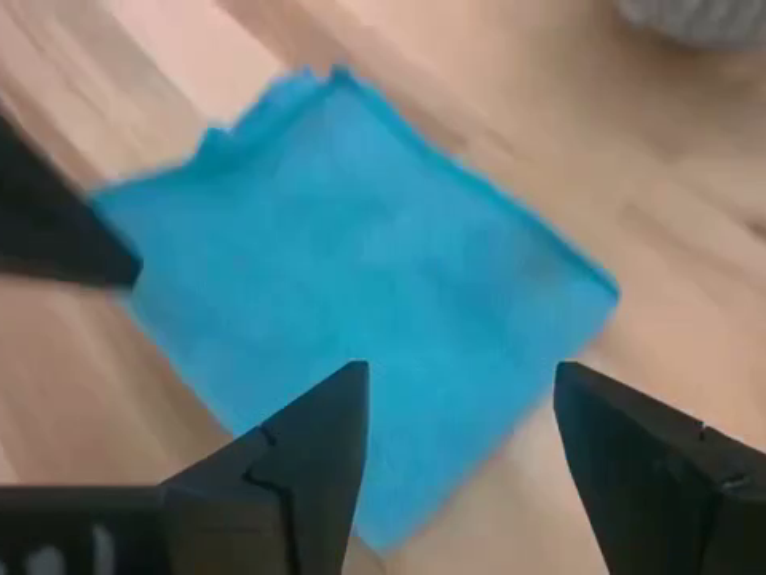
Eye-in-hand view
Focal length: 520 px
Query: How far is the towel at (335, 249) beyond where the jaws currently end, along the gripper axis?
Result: Roughly 9.3 centimeters
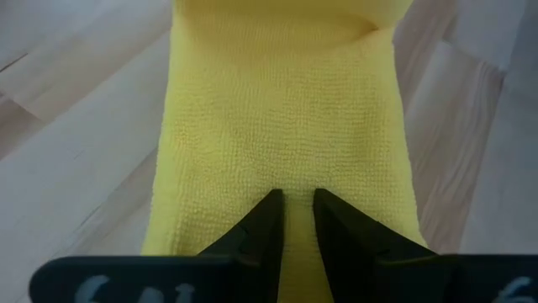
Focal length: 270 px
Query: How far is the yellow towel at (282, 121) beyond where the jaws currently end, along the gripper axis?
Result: Roughly 2.2 centimeters
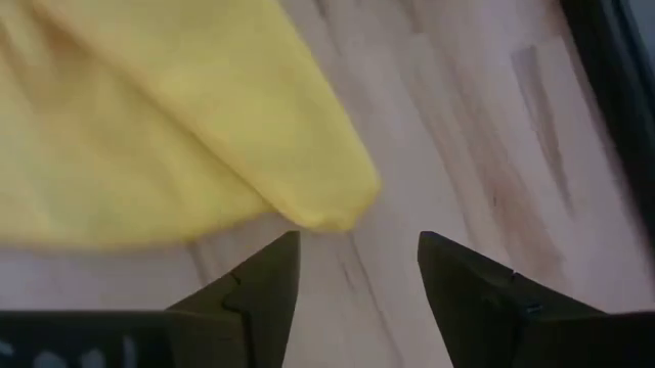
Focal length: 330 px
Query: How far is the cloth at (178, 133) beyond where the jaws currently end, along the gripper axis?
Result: Roughly 4.7 centimeters
